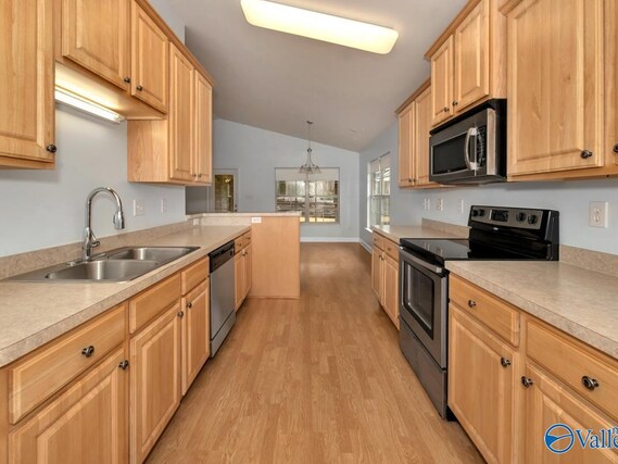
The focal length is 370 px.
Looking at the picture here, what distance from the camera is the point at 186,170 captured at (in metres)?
2.78

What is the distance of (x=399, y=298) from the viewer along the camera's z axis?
9.12 ft

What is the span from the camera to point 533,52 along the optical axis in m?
1.53

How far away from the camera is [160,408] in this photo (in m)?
1.65

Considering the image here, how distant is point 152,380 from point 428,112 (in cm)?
269

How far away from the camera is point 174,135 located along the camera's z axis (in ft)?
8.27

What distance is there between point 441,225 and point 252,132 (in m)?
7.06

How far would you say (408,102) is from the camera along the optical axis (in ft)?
11.3

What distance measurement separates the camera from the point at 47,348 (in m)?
0.93

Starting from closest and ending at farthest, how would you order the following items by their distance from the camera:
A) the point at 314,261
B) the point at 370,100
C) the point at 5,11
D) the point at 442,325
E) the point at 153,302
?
1. the point at 5,11
2. the point at 153,302
3. the point at 442,325
4. the point at 370,100
5. the point at 314,261

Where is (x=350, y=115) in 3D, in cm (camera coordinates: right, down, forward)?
(68, -193, 607)

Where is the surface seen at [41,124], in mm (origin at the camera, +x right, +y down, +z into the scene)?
(-883, -356, 1208)

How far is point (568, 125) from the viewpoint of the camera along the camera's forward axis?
1322 millimetres

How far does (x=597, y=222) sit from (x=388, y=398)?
4.67 ft

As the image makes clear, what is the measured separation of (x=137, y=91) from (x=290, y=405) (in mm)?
1933

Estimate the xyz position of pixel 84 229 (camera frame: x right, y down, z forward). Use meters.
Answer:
(-1.15, -0.01, 1.87)

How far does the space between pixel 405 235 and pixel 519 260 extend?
4.37 ft

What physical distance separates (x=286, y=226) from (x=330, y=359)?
183 centimetres

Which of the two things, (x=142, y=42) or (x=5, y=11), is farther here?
(x=142, y=42)

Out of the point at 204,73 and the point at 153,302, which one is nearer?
the point at 153,302

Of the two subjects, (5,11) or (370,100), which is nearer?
(5,11)

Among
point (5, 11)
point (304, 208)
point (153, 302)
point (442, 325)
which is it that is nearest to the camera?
point (5, 11)

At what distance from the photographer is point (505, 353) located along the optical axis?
4.31 feet
